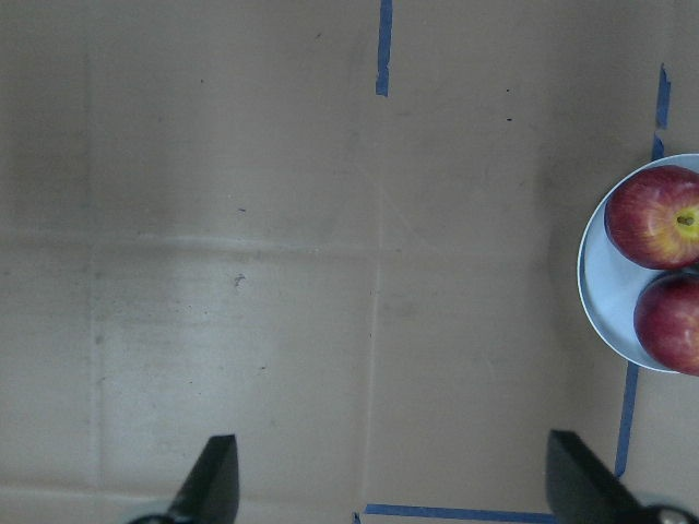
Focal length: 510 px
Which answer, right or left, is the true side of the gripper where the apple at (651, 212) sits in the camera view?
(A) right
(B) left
A
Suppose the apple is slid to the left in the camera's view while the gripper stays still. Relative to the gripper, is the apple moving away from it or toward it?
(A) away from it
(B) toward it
B
